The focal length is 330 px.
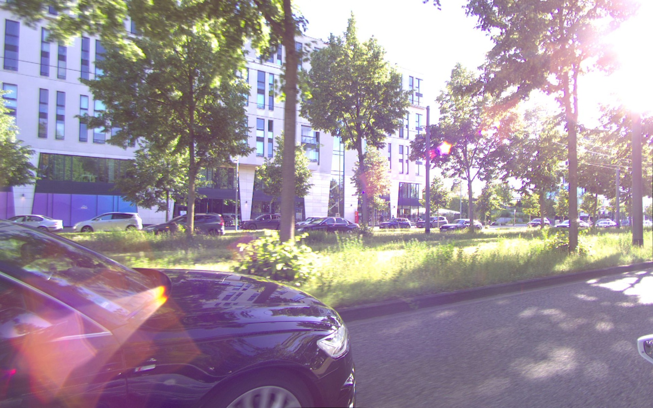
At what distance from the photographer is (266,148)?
4142 centimetres

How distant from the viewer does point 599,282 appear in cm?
740

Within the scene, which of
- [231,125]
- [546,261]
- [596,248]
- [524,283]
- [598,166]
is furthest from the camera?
[598,166]

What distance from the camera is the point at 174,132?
15423 millimetres

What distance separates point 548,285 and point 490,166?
22.4 meters

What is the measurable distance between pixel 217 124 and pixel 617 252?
1707cm

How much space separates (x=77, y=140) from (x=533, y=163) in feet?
140

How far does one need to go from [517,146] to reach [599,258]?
74.6ft

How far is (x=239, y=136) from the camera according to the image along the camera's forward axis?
16.8 meters

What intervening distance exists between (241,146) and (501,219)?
226ft

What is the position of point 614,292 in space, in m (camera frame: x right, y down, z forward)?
(5.46, 1.58, 6.41)

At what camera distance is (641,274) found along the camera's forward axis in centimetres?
838

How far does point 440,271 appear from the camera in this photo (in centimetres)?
675

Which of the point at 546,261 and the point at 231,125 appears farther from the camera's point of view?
the point at 231,125

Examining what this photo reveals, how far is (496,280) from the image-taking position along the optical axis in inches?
260

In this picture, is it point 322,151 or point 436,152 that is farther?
point 322,151

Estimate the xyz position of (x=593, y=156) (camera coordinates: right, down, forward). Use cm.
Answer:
(2686, -490, 3404)

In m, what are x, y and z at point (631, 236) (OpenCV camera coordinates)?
(12.13, 1.17, 13.45)

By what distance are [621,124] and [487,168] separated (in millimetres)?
10898

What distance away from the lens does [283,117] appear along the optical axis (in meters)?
5.61

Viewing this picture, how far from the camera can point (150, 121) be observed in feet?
48.2

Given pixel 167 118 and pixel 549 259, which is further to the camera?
pixel 167 118

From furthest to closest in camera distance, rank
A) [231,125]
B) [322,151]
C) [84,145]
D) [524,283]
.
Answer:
[322,151], [84,145], [231,125], [524,283]
